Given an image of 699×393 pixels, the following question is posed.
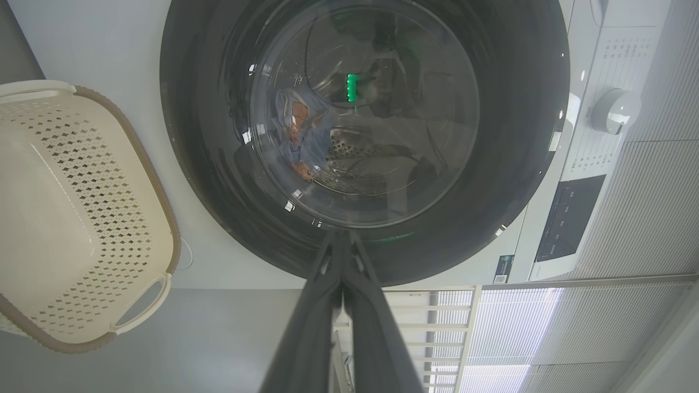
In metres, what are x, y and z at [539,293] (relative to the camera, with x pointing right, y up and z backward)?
(0.518, -0.227, -0.729)

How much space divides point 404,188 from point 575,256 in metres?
0.34

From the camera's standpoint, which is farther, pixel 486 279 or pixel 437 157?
pixel 486 279

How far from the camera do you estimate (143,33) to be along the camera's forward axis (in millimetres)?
308

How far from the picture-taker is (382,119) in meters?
0.35

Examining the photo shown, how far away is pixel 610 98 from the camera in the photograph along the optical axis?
0.31 metres

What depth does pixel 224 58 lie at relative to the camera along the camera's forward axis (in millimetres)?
293

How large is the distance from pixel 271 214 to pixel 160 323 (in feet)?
1.37

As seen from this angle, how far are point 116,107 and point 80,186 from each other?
160 mm

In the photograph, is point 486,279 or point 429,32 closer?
point 429,32

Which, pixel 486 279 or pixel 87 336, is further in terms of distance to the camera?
pixel 486 279

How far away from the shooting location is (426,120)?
0.34 meters

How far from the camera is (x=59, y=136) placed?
1.157 feet

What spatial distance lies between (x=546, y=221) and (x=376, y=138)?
0.29 meters

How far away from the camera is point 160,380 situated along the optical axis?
1.793 ft

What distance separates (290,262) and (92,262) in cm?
33.6

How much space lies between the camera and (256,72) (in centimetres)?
32.2

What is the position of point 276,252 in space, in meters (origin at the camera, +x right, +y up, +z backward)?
(-0.116, -0.063, -0.403)

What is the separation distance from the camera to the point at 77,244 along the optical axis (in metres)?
0.40

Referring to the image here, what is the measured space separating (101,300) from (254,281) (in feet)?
0.74

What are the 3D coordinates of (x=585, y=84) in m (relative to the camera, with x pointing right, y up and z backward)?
(0.280, 0.154, -0.308)
